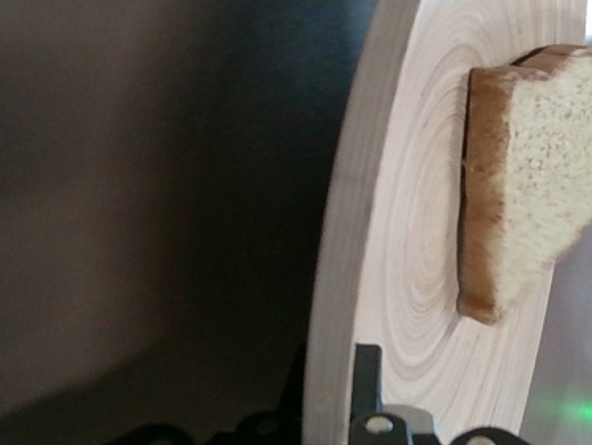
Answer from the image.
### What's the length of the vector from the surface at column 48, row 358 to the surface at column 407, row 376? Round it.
12cm

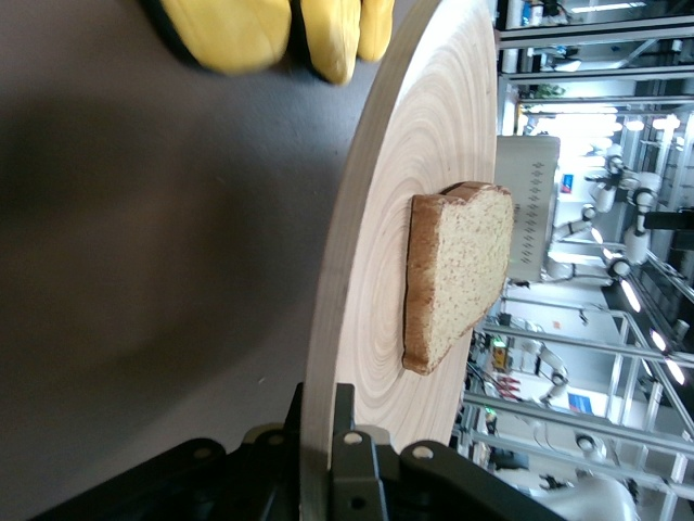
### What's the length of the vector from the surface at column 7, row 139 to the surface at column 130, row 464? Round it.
12cm

